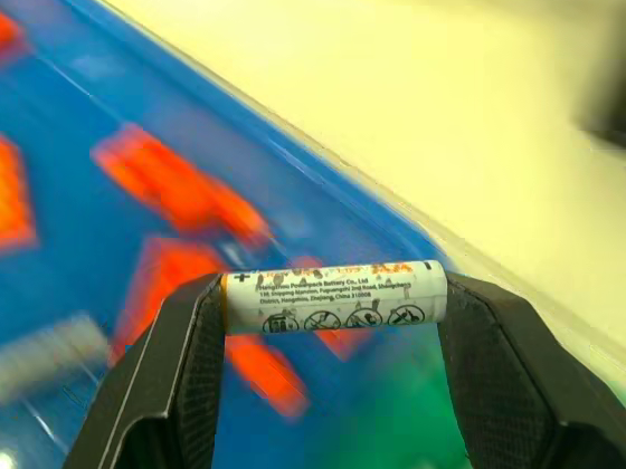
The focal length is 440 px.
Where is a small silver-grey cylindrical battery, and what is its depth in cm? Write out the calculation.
Position in the image: (333, 297)
Opposite edges: (225, 304), (448, 290)
Size in pixels = sqrt((448 - 225)^2 + (304 - 290)^2) = 223 px
Physical size ≈ 4.6 cm
Distance from the camera = focal length * physical size / size in pixels = 440 * 4.6 / 223 = 9.1 cm
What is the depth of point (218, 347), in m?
0.086
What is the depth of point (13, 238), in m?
0.201
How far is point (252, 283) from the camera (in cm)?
9.5
